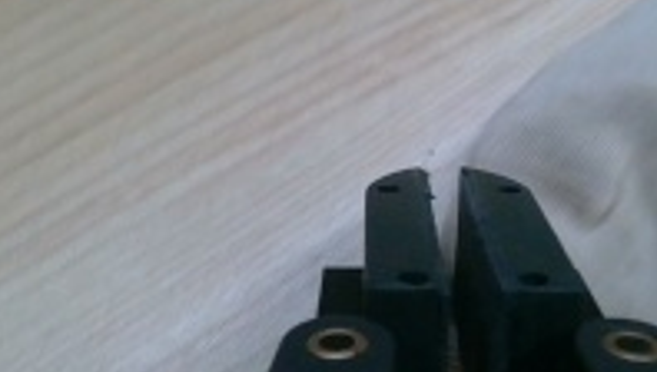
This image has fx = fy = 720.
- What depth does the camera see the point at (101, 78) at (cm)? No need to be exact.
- about 15 cm
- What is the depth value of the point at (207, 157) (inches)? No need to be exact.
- about 5 in
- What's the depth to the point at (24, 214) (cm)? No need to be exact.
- about 13 cm
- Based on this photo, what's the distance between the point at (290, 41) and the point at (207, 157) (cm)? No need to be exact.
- about 3 cm
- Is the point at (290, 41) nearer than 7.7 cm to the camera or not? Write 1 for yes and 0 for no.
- 0
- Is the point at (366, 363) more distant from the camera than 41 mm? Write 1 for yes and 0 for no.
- 1
